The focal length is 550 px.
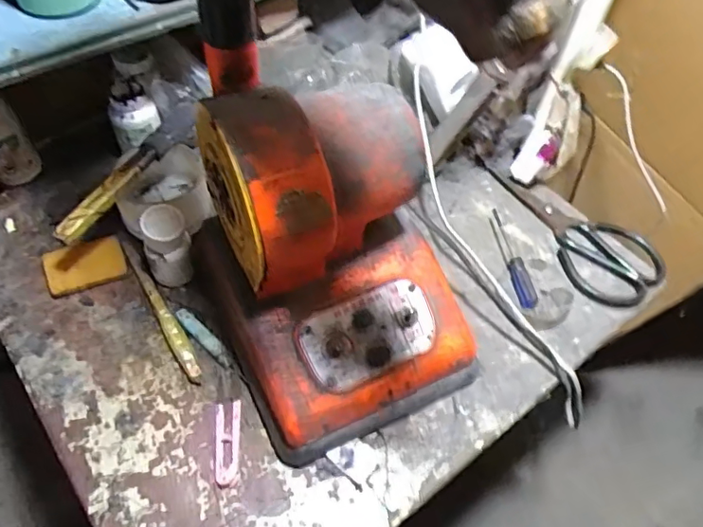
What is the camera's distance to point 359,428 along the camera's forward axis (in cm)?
45.8

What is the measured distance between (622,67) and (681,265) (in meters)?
0.238

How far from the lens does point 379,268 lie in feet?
1.516

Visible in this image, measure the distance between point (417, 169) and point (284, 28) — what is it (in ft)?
0.959

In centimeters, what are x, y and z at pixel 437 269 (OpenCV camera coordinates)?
(7.4, 0.5, 47.4)

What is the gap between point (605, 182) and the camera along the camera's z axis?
71.7 cm

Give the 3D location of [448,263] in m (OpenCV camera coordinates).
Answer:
(0.103, -0.001, 0.582)

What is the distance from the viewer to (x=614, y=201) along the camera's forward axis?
72.0 centimetres

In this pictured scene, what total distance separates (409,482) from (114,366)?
0.279 metres

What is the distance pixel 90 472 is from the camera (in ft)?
1.440

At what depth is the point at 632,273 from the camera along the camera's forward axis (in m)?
0.581

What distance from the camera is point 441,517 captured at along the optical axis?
0.793 m

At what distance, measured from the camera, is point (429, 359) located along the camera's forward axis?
45.3 centimetres

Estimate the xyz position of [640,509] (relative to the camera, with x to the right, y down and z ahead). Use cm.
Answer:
(42.7, 36.3, 80.7)

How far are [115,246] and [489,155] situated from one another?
0.436 m

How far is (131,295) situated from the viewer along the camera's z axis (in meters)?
0.537

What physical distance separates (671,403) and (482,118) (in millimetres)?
611

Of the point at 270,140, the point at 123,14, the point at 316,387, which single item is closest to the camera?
the point at 270,140

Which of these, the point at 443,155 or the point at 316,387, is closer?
the point at 316,387

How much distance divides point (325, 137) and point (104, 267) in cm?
29.8

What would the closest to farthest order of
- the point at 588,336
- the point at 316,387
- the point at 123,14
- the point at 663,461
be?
the point at 316,387, the point at 123,14, the point at 588,336, the point at 663,461

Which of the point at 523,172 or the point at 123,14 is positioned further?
the point at 523,172

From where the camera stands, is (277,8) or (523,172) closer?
(277,8)
